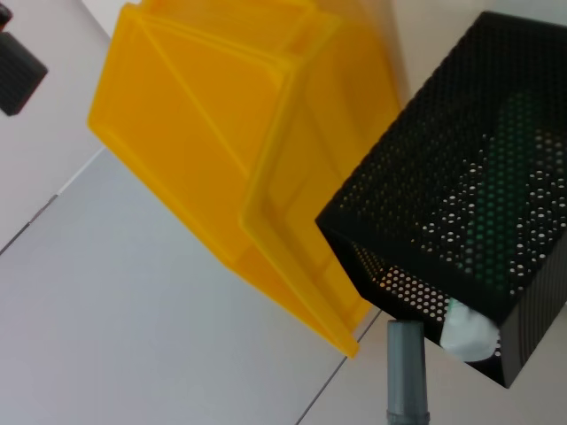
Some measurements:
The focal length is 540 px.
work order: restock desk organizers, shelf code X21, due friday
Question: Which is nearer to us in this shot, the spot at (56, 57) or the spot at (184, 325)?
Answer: Between the spot at (184, 325) and the spot at (56, 57), the nearer to the camera turns out to be the spot at (184, 325).

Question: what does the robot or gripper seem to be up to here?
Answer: it seems to be putting something into the black mesh holder or taking it out.

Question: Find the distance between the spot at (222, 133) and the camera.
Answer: The spot at (222, 133) sits 37.5 centimeters from the camera.

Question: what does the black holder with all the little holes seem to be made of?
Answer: perforated metal, by the look of it

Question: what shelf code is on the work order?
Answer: X21

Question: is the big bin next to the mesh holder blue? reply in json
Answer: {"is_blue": false, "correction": "the big bin is yellow"}

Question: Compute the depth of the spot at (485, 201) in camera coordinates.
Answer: The photo places the spot at (485, 201) at a depth of 17.2 centimeters.

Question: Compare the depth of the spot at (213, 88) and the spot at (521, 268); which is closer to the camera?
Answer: Looking at the spot at (213, 88) and the spot at (521, 268), what sits nearer the lens is the spot at (521, 268).

